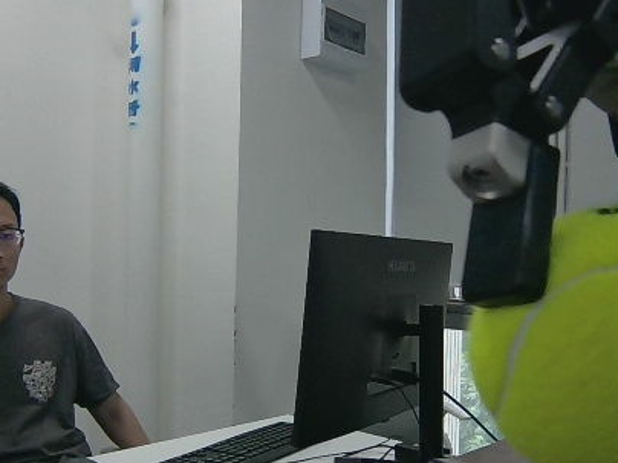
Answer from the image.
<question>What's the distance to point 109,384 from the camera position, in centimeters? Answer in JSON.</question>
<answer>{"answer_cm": 177.6}</answer>
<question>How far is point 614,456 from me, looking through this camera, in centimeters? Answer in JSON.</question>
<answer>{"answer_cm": 14.7}</answer>
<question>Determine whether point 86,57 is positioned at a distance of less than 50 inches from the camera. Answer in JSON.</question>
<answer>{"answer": false}</answer>
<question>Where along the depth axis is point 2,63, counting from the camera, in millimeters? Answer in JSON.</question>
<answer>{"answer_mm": 2360}</answer>
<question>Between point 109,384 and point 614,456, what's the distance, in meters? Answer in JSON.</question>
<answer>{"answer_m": 1.758}</answer>
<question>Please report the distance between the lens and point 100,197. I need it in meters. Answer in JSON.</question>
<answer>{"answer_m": 2.602}</answer>
